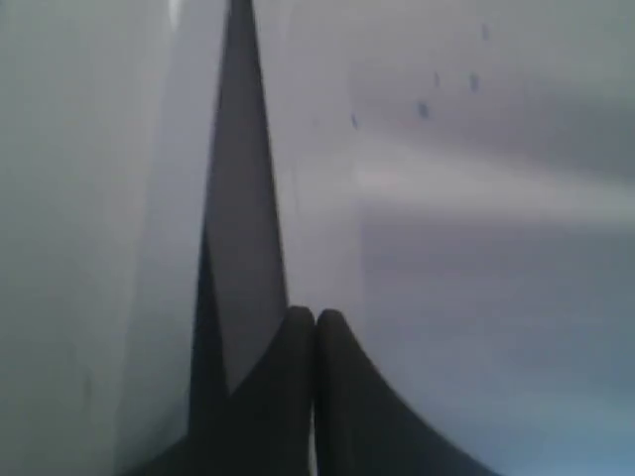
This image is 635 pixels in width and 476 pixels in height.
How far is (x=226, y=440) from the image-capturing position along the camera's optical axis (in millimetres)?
65

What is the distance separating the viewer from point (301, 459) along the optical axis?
0.202 ft

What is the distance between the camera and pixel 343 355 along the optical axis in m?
0.09

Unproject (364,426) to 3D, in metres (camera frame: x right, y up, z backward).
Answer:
(0.007, -0.030, -0.070)

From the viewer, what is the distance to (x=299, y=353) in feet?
0.30

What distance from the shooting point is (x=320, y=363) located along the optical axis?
0.315 feet

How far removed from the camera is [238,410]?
74mm

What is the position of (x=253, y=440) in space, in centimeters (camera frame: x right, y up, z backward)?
(-0.8, -3.0, -6.5)

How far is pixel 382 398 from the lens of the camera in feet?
0.26

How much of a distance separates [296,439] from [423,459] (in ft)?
0.06

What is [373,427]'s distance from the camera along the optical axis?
0.230ft

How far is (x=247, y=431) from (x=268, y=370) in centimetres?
1.9

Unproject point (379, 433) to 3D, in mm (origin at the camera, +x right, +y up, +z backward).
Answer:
(9, -30, -68)

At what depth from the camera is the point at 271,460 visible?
0.06 m
